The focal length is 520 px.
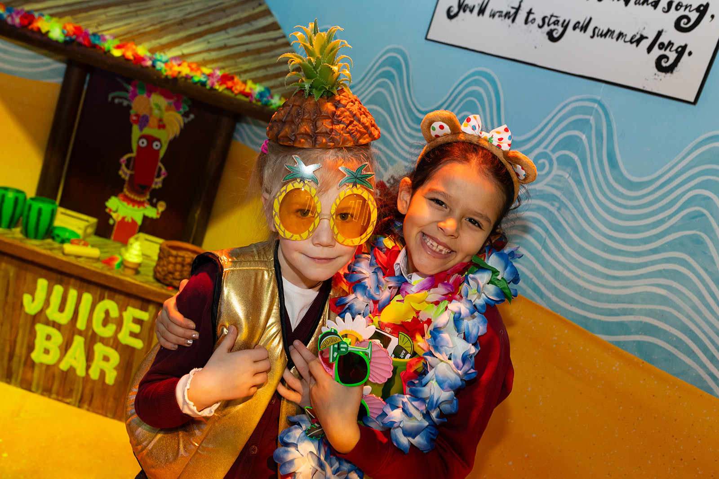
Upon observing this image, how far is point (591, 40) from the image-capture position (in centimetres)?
205

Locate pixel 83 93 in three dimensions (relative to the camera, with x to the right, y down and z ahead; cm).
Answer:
(-150, -79, 280)

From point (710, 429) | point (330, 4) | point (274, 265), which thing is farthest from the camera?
point (330, 4)

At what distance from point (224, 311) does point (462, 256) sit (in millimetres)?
684

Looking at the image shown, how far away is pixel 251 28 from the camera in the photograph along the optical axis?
2.60 metres

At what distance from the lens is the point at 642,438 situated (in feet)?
6.61

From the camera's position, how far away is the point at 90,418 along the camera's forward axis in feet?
8.39

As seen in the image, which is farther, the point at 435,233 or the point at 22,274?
the point at 22,274

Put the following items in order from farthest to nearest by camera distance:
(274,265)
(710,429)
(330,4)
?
(330,4)
(710,429)
(274,265)

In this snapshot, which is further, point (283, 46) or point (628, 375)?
point (283, 46)

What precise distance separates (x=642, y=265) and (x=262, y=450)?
1552 millimetres

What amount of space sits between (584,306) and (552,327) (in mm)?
162

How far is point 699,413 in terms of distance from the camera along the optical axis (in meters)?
1.91

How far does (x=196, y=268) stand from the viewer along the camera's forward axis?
1358mm

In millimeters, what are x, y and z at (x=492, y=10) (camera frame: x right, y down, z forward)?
(576, -994, 2242)

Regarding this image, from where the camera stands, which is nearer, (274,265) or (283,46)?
(274,265)

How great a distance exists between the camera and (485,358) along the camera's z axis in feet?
4.62

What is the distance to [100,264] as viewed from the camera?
252cm

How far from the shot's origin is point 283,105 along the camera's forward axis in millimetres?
1268

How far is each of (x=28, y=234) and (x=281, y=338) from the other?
6.21 ft

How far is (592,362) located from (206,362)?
156cm

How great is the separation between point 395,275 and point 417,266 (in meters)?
0.13

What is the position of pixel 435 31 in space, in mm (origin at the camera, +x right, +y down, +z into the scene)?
(354, -968, 2400)
